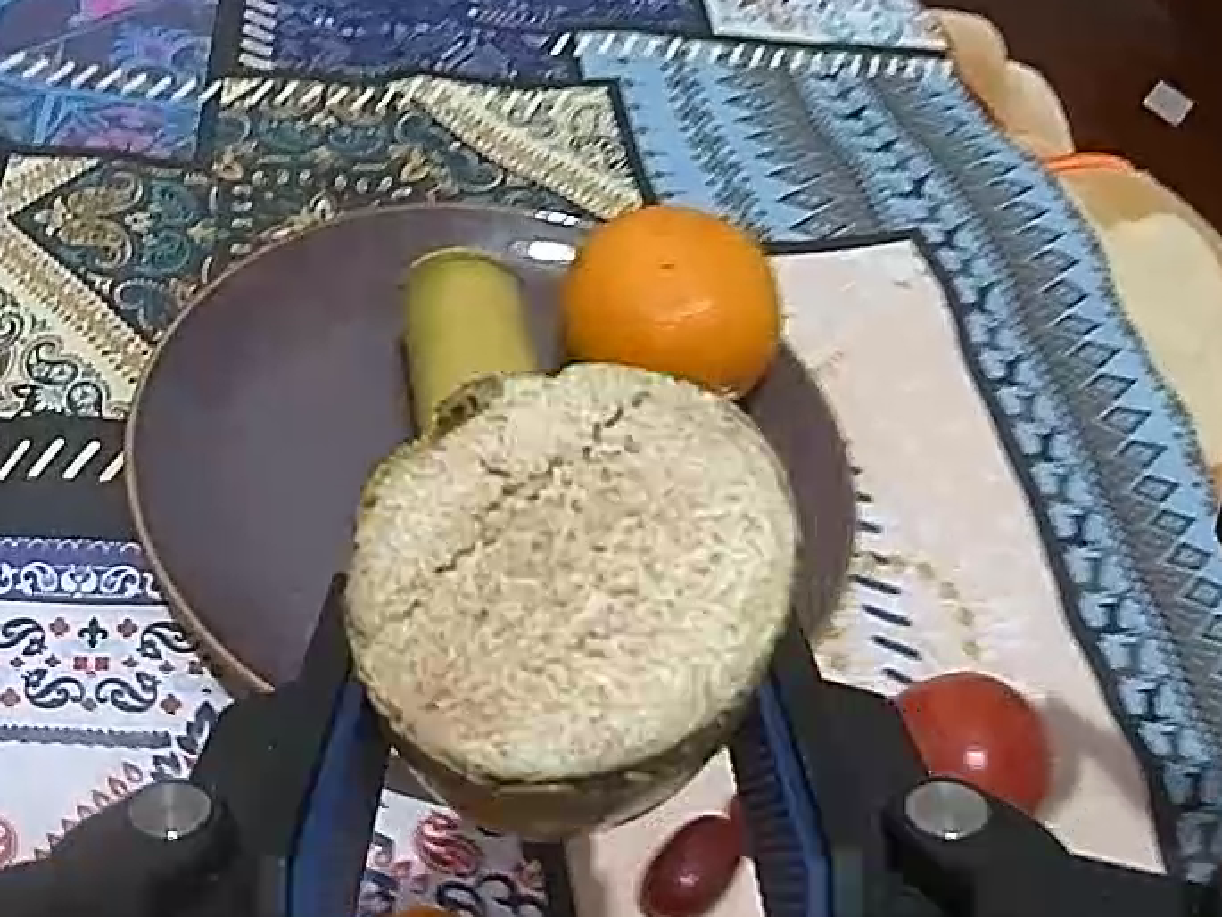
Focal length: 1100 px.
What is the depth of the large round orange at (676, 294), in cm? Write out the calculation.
Physical size: about 6.0 cm
Opposite edges: (569, 269), (779, 318)
Apparent size = sqrt((779 - 569)^2 + (318 - 269)^2) = 216 px
Depth = focal length * physical size / apparent size = 1100 * 6.0 / 216 = 30.6 cm
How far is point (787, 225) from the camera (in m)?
0.400
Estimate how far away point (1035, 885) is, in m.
0.068
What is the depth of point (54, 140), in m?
0.363
